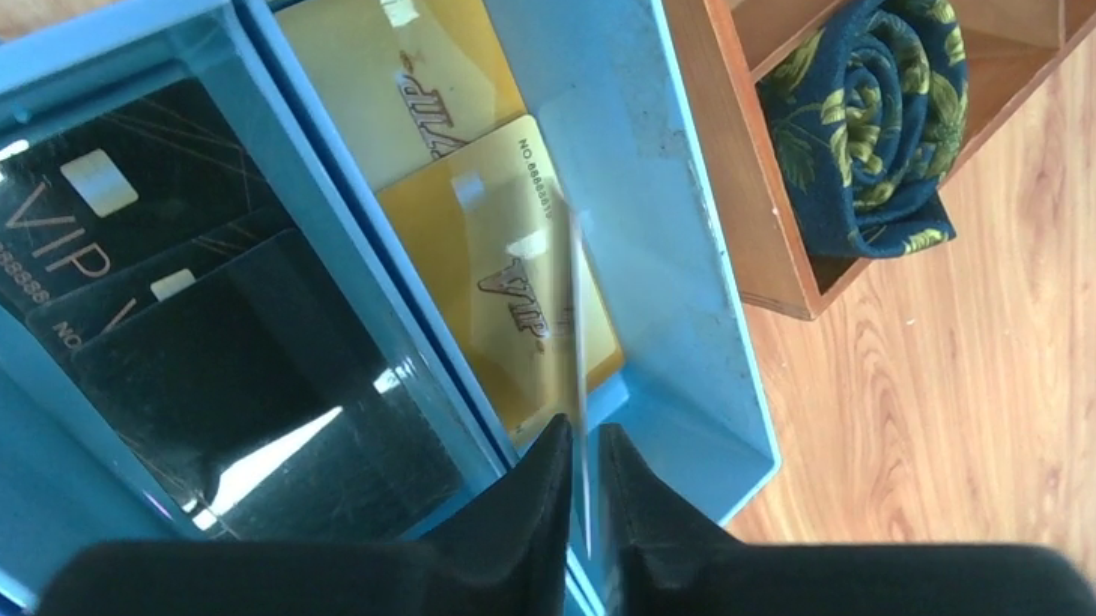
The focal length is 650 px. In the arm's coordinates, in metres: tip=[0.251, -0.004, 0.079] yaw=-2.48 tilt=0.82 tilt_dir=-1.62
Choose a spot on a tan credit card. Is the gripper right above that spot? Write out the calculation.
Tan credit card: at (475, 211)
Where the gripper would land: (473, 371)
Gap right in the image: about 0.000 m
Gap up in the image: about 0.048 m
Image right, in the arm's axes = (cos(yaw), sin(yaw)) = (cos(-2.48), sin(-2.48)) = (-0.789, -0.614)
Image up, in the arm's axes = (-sin(yaw), cos(yaw)) = (0.614, -0.789)
Move = gap right * image right + gap up * image up = 0.000 * (-0.789, -0.614) + 0.048 * (0.614, -0.789) = (0.029, -0.038) m
Target = tip + move = (0.251, -0.004) + (0.029, -0.038) = (0.280, -0.042) m
Length of the move = sqrt(0.029^2 + (-0.038)^2) = 0.048 m
Lined up (within 0.02 m)? 0.048 >= 0.02, so no
